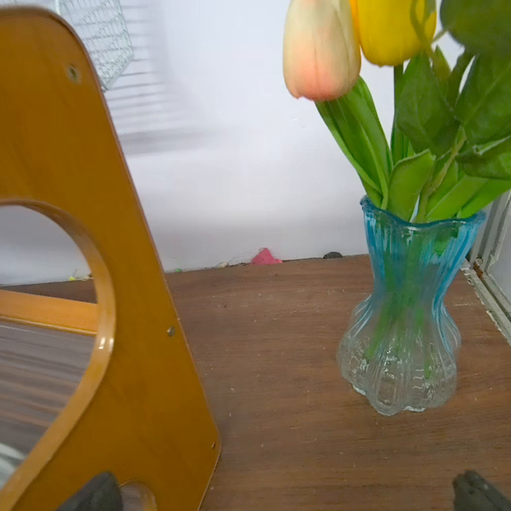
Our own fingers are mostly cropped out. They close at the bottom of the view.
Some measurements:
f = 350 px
> How far forward along the approach axis does the flower vase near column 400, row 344 sit relative to the gripper's fingertips (centimetres)? Round it.
19 cm
> Am I to the right of the flower vase, meaning I should slide left?
no
